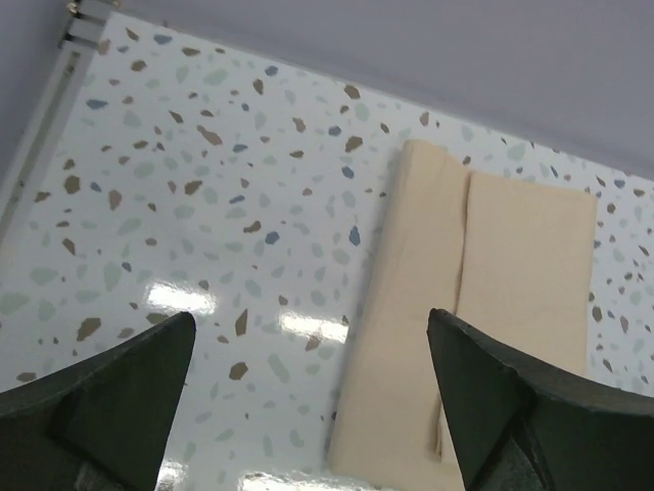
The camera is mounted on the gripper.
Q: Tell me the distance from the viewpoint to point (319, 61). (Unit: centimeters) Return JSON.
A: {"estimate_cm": 46.8}
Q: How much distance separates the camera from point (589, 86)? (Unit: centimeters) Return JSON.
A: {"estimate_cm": 42.7}
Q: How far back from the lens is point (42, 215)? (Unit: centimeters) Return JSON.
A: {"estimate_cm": 36.8}
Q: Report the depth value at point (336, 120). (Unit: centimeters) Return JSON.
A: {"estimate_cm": 45.7}
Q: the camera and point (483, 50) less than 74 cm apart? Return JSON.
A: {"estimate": true}
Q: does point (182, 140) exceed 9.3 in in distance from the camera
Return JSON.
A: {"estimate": true}
